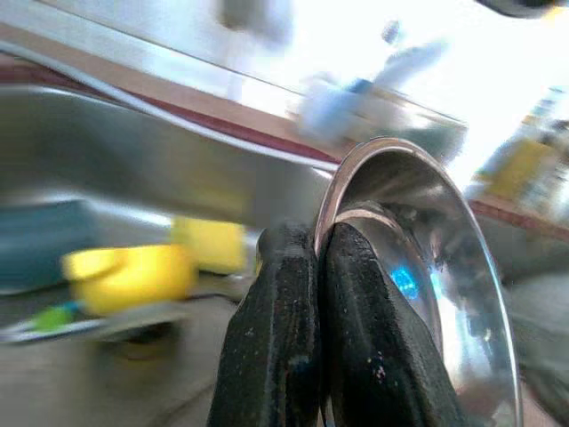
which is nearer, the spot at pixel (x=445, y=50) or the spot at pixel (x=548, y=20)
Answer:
spot at pixel (x=548, y=20)
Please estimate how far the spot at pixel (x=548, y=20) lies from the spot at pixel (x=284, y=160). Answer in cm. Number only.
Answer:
30.6
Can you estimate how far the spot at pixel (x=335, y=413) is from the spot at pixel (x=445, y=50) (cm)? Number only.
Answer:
47.7
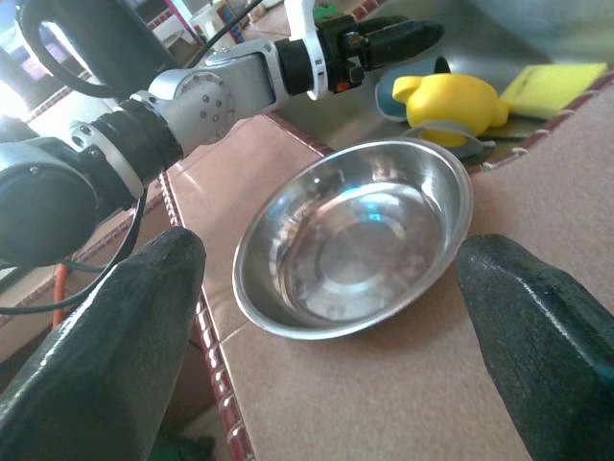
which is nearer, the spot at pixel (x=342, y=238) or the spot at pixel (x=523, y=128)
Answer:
spot at pixel (x=342, y=238)
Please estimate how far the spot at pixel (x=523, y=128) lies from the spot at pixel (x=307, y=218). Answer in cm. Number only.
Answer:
32.5
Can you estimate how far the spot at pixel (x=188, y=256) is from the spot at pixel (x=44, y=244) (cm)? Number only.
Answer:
19.5
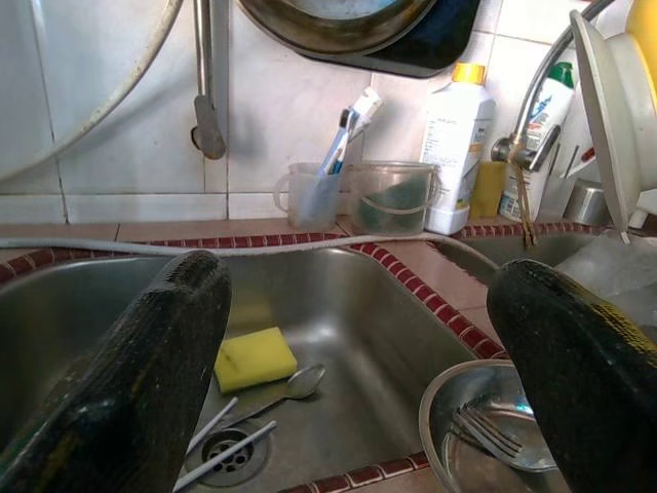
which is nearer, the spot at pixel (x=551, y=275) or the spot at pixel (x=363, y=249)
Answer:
spot at pixel (x=551, y=275)
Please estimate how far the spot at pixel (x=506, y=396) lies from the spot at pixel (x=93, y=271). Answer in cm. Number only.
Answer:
40.8
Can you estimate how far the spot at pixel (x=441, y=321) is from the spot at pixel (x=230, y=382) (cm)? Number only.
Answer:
24.8
